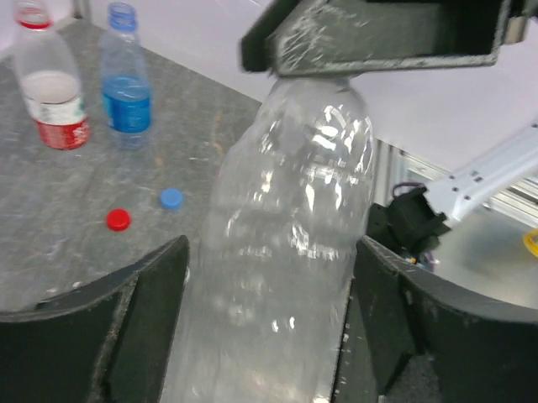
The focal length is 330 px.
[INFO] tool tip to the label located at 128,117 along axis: 32.3 centimeters
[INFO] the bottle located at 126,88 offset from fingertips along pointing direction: 32.7 centimeters
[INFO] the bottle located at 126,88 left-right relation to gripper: left
